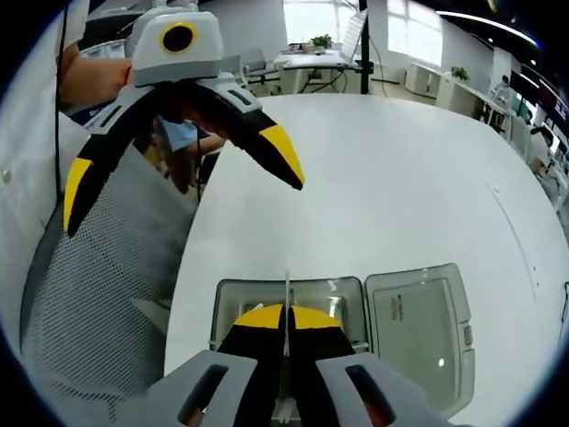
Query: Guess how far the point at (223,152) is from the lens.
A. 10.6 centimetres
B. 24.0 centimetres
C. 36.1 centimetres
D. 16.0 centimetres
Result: C. 36.1 centimetres
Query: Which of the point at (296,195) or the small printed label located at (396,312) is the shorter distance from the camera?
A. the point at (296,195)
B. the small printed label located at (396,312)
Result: B. the small printed label located at (396,312)
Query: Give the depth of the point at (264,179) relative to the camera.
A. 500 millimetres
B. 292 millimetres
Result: B. 292 millimetres
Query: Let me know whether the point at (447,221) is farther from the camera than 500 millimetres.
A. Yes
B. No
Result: B. No
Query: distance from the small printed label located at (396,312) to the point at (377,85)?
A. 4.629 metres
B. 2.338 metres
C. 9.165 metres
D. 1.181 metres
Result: A. 4.629 metres
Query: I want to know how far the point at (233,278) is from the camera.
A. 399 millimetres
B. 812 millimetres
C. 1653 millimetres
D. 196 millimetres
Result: D. 196 millimetres
